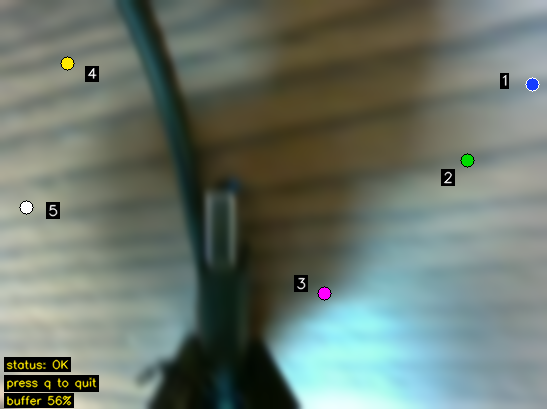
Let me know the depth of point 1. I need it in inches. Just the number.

2.8

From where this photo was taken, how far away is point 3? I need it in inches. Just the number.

3.6

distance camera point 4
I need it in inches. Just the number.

2.9

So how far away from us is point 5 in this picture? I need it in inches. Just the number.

3.5

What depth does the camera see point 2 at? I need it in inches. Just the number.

3.0

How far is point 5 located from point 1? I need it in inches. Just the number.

3.8

